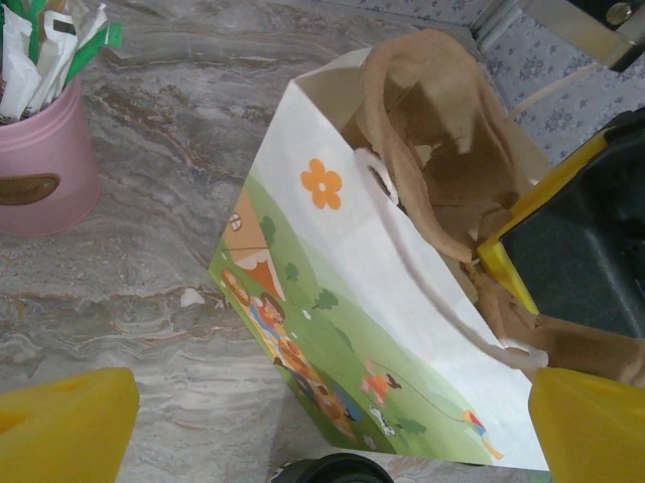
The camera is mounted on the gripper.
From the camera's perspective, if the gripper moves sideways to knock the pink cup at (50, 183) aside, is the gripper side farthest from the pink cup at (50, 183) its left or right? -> Right
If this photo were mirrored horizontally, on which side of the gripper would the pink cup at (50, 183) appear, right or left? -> Right
